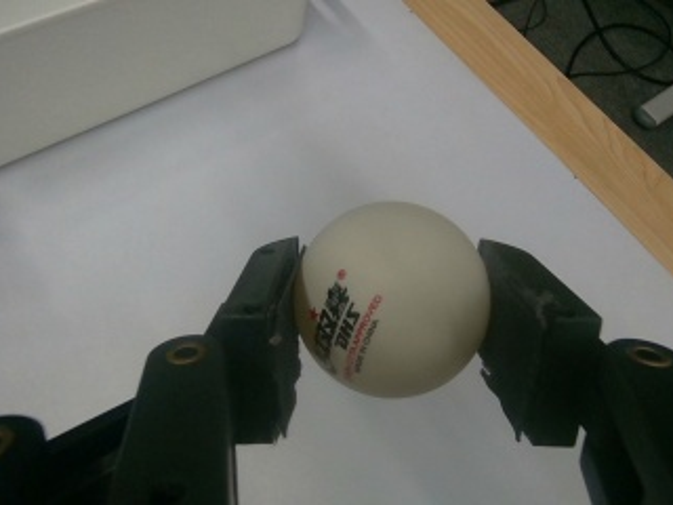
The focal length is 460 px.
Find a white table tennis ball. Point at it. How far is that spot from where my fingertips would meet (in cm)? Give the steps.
Where the fingertips would meet: at (378, 278), depth: about 11.2 cm
White table tennis ball: at (394, 293), depth: about 8.0 cm
Forward = object depth - fingertip depth = 8.0 - 11.2 = -3.2 cm
Right of the fingertips: about 0.0 cm
Down from the fingertips: about 0.1 cm
Straight-line distance = sqrt(forward^2 + right^2 + down^2) = sqrt((-3.2)^2 + 0.0^2 + 0.1^2) = 3.2 cm
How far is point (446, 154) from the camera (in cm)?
35.0
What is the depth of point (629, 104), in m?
1.280
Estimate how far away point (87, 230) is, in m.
0.287
